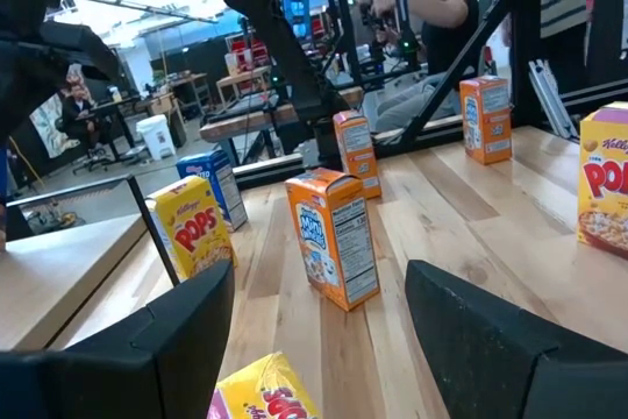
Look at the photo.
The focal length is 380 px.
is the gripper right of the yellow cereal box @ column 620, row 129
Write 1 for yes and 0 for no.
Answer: 0
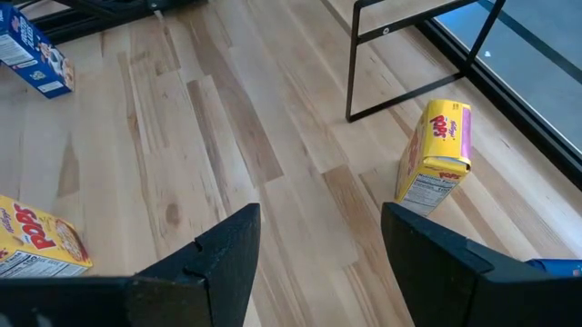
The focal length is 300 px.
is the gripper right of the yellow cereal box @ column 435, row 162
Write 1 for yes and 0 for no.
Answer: 0
